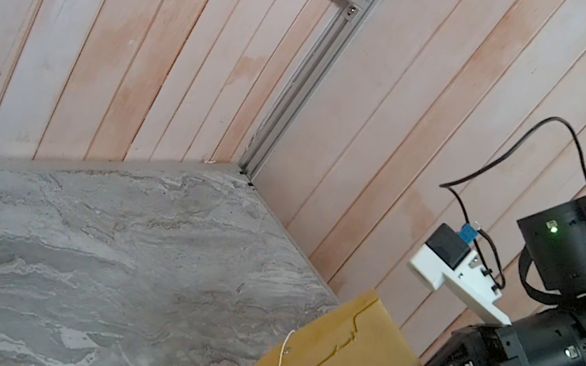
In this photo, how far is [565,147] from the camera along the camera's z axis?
684 millimetres

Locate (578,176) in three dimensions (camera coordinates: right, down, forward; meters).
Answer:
(0.407, -0.011, 0.678)

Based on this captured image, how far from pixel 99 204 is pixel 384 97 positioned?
48.1 cm

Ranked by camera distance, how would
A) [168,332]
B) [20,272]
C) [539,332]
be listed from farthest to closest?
[168,332]
[20,272]
[539,332]

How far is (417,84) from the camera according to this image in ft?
2.603

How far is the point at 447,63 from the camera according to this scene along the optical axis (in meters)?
0.765

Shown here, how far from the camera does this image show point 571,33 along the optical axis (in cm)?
67.0

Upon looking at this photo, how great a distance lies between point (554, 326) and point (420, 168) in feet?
1.450

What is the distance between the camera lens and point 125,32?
0.592 m

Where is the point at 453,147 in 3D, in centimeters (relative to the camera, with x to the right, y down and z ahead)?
(26.0, -5.6, 76.8)

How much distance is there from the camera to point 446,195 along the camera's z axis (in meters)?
0.779

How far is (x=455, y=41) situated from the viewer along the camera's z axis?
756 millimetres

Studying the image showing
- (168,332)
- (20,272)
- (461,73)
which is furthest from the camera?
(461,73)

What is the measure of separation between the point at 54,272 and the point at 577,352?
0.474 m

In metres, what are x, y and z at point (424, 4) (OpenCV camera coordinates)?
(0.222, -0.283, 0.778)

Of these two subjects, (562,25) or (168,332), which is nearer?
(168,332)

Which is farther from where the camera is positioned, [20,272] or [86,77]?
[86,77]

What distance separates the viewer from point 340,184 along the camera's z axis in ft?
2.872

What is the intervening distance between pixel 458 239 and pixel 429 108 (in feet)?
1.389

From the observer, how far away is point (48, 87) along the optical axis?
57.3 cm

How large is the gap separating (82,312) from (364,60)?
578 millimetres

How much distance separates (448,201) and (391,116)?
162 mm
